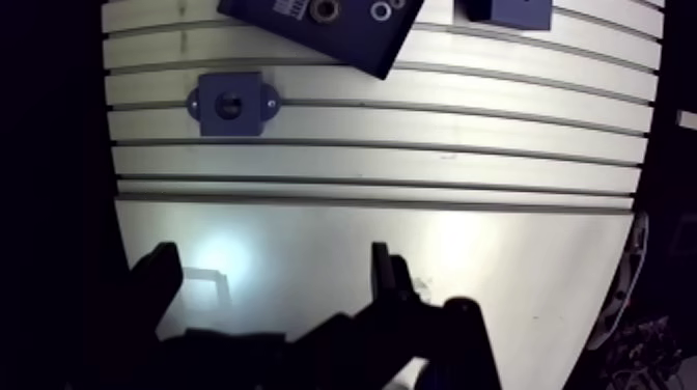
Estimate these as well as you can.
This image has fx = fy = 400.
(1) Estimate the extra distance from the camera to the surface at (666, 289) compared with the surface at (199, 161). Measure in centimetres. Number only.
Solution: 131.9
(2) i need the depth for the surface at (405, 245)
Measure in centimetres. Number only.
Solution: 53.1
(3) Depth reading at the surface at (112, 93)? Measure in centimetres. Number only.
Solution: 45.4
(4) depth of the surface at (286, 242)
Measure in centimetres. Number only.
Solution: 52.9
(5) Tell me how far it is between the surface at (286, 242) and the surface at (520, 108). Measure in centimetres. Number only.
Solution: 35.6
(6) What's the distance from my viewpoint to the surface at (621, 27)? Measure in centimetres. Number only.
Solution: 42.2
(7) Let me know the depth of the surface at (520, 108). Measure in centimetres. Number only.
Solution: 46.7
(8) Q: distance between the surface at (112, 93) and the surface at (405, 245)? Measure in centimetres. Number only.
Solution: 44.9
